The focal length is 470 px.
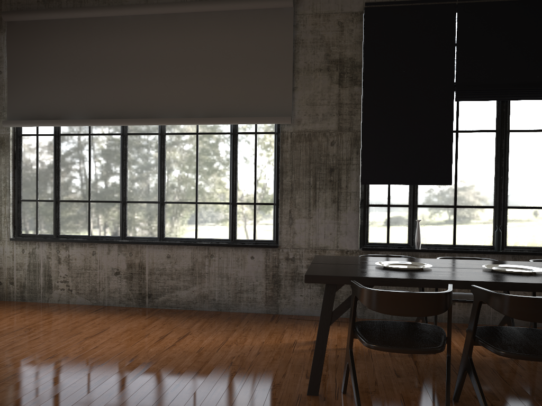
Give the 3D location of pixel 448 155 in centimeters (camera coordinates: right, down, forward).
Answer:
(242, -86, 640)

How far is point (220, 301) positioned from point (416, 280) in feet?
12.3

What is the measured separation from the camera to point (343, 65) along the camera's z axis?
21.5 ft

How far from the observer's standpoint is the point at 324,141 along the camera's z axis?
6.63 metres

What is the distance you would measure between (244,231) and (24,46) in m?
4.44

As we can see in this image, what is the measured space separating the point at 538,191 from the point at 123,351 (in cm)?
563

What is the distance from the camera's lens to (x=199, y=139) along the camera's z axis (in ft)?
23.0

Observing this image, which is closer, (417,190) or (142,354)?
(142,354)

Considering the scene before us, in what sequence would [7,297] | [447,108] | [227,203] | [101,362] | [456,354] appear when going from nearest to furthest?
1. [101,362]
2. [456,354]
3. [447,108]
4. [227,203]
5. [7,297]

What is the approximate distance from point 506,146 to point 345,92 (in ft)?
7.51

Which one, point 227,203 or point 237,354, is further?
point 227,203

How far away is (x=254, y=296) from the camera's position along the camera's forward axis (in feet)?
22.4

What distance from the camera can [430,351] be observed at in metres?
3.30

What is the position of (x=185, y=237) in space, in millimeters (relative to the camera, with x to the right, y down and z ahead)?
(-1289, 286, 7073)

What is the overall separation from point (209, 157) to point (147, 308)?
2.44m

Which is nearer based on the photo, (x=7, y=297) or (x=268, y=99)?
(x=268, y=99)

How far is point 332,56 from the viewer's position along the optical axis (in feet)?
21.6

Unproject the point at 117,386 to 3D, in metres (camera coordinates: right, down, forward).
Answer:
(-1.31, 1.44, 4.02)

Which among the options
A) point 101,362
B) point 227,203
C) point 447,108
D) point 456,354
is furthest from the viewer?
point 227,203

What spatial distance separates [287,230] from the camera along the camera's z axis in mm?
6739

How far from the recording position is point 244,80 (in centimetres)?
674

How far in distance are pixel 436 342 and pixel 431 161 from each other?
3577mm

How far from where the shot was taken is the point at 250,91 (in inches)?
265
